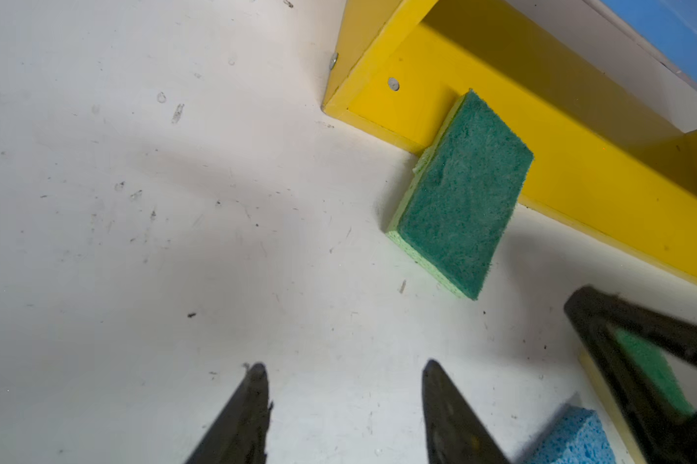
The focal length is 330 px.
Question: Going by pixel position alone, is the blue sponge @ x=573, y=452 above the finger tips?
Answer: No.

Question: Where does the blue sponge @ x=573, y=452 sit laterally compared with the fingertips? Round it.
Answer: That's 6in to the right.

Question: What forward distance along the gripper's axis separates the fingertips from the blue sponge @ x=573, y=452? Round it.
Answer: It's 2in.

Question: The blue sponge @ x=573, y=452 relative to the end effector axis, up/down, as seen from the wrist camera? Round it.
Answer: 6in down relative to the gripper axis.

